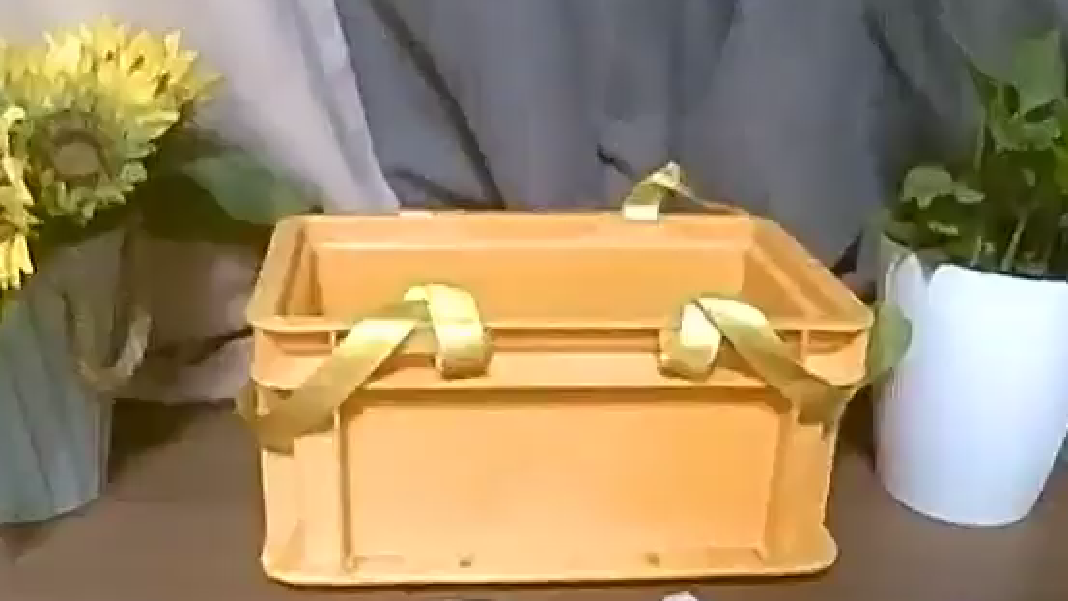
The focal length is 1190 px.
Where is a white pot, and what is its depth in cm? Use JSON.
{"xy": [978, 399], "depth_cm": 58.9}
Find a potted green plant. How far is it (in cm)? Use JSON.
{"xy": [1011, 242], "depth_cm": 60.2}
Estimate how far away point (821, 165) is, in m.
0.678
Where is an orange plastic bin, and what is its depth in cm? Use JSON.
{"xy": [485, 399], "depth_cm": 54.5}
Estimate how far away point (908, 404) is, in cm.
62.3
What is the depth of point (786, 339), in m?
0.518
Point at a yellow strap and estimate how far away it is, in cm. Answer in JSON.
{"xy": [443, 312], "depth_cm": 51.4}
